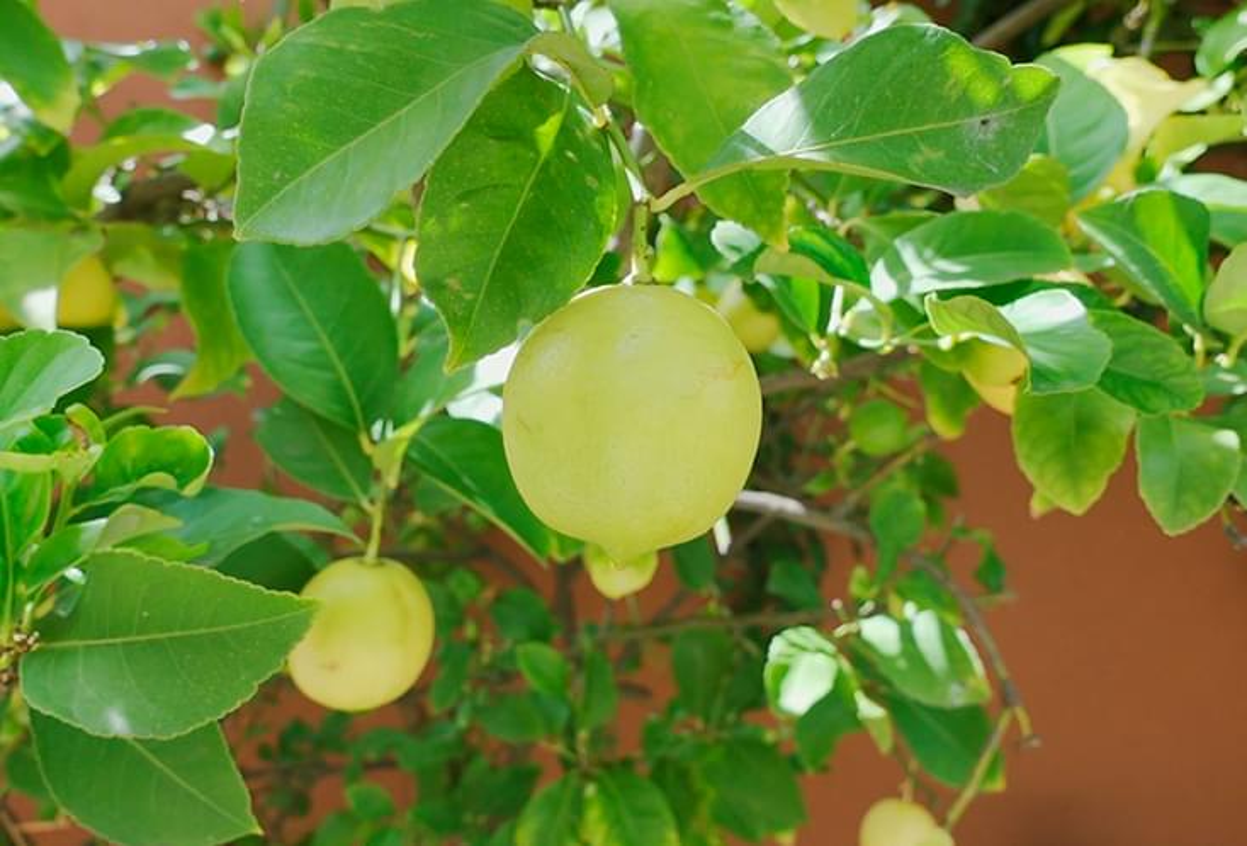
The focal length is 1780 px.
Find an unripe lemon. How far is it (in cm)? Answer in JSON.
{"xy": [632, 418], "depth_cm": 46.2}
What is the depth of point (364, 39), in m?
0.44
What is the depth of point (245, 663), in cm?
54.7
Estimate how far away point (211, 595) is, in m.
0.55
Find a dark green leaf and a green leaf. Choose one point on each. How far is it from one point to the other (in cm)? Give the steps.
Dark green leaf: pixel (515, 214), depth ~ 48.6 cm
Green leaf: pixel (901, 114), depth ~ 45.6 cm
Difference in the image plane ~ 10.3 cm
Depth difference = 48.6 - 45.6 = 3.0 cm
Straight-line distance = sqrt(difference in the image plane**2 + depth difference**2) = sqrt(10.3**2 + 3.0**2) = 10.7 cm
